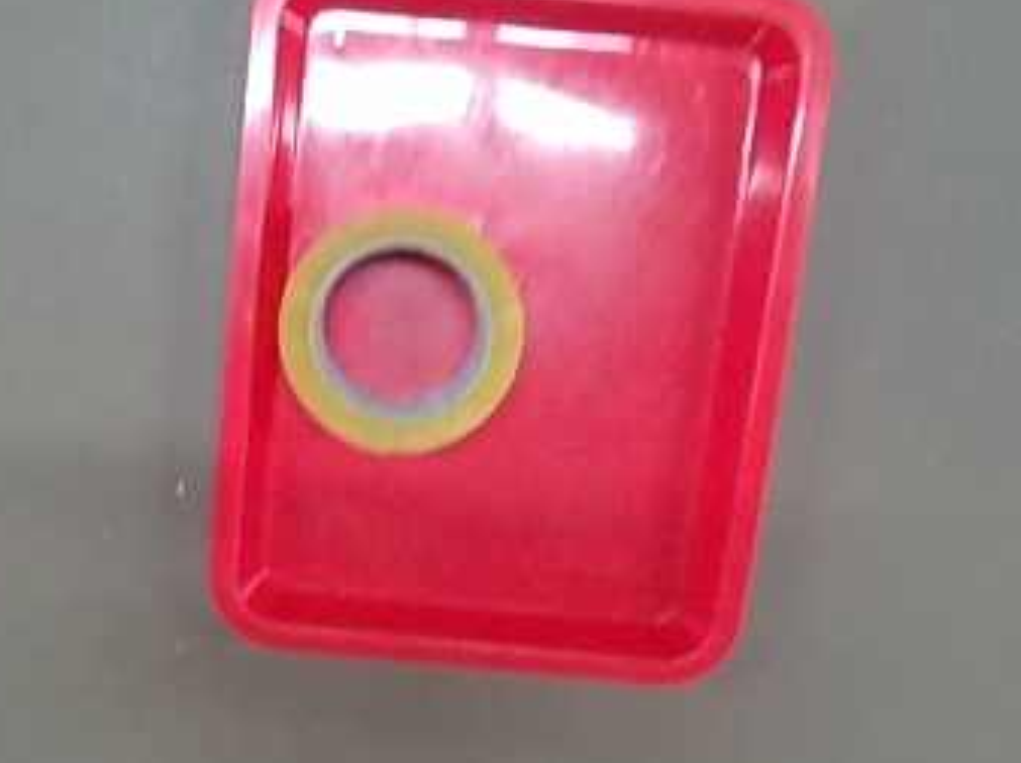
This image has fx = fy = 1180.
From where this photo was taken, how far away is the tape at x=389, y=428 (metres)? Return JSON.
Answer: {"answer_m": 0.538}
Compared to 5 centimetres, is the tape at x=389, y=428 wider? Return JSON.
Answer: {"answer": true}
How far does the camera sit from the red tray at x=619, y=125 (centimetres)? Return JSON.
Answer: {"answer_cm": 55.9}
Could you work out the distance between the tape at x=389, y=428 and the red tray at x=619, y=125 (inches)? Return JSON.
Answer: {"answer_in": 7.2}
